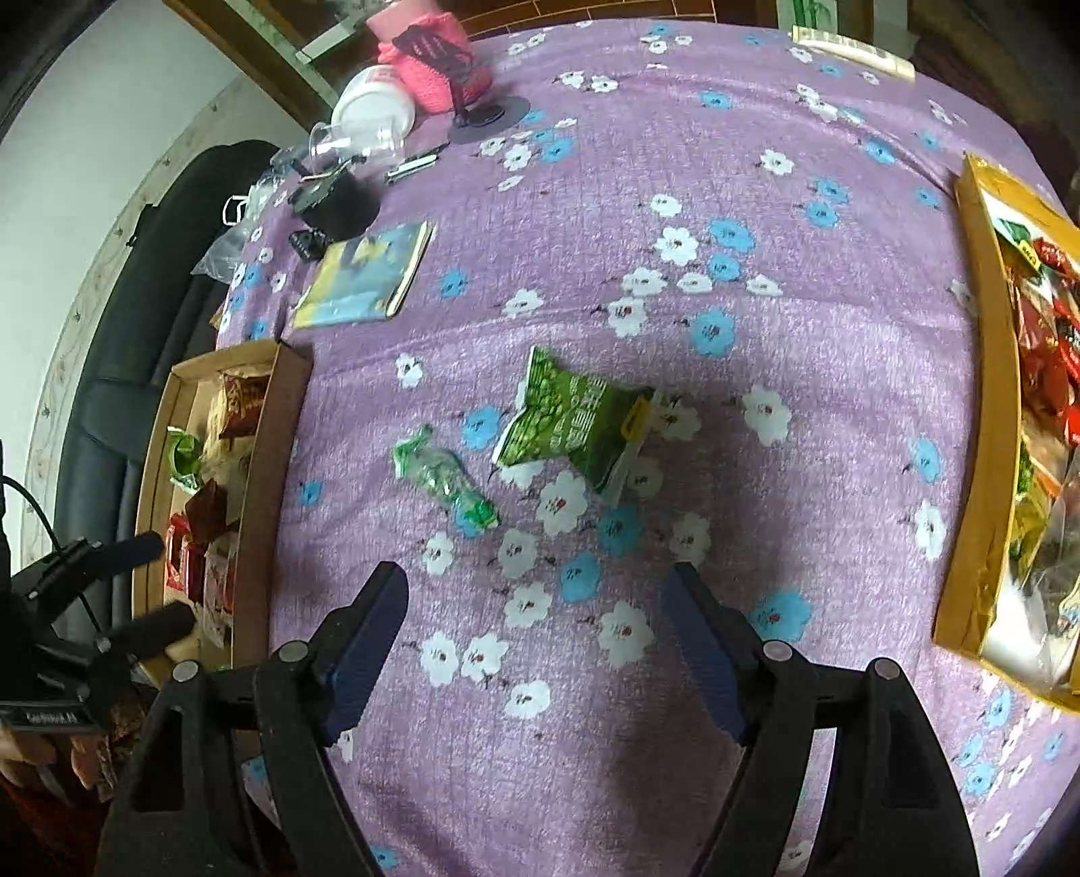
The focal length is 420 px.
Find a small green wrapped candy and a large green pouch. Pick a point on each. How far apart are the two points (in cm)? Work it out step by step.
Small green wrapped candy: pixel (447, 482), depth: about 18.9 cm
Large green pouch: pixel (580, 426), depth: about 15.6 cm
Offset in the image plane: about 6.2 cm
Depth offset = 18.9 - 15.6 = 3.3 cm
Total distance = sqrt(offset in the image plane^2 + depth offset^2) = sqrt(6.2^2 + 3.3^2) = 7.0 cm
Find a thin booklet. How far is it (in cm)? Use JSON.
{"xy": [366, 275], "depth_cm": 26.4}
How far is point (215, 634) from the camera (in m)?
0.227
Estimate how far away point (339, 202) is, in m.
0.261
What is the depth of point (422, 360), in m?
0.227
